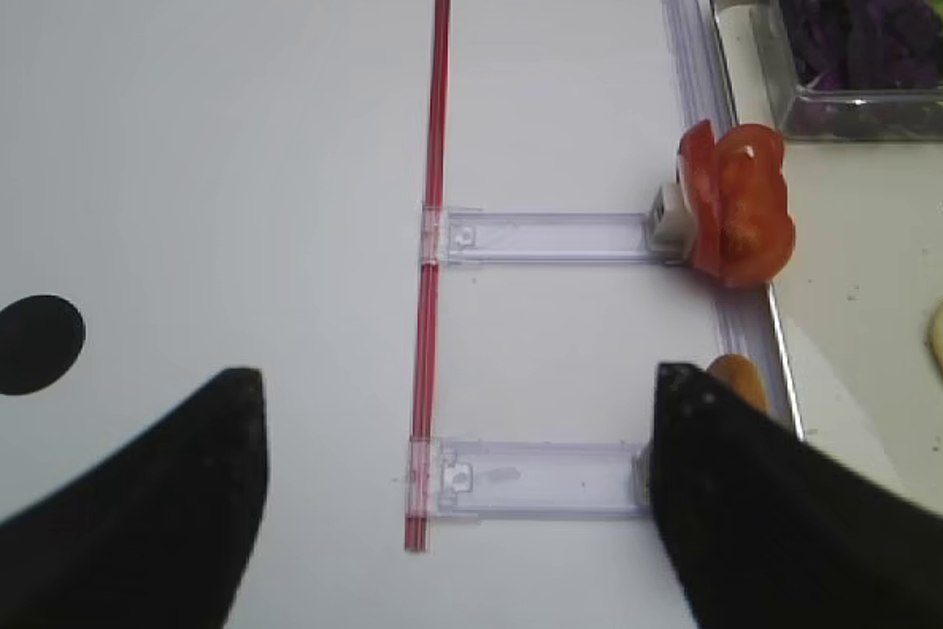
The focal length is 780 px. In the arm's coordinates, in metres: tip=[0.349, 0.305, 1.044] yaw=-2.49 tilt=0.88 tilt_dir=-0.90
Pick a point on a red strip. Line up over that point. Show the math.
Red strip: pixel (415, 542)
Spot straight below the gripper: (464, 591)
Gap right in the image ≈ -0.024 m
Gap up in the image ≈ 0.022 m
Image right, in the arm's axes = (cos(yaw), sin(yaw)) = (cos(-2.49), sin(-2.49)) = (-0.795, -0.606)
Image up, in the arm's axes = (-sin(yaw), cos(yaw)) = (0.606, -0.795)
Move = gap right × image right + gap up × image up = -0.024 × (-0.795, -0.606) + 0.022 × (0.606, -0.795) = (0.032, -0.003) m
Goal = tip + move = (0.349, 0.305) + (0.032, -0.003) = (0.381, 0.302) m
Length of the move = √(0.032² + (-0.003)²) = 0.032 m
Lined up before the move (within 0.02 m)? 0.032 ≥ 0.02, so no
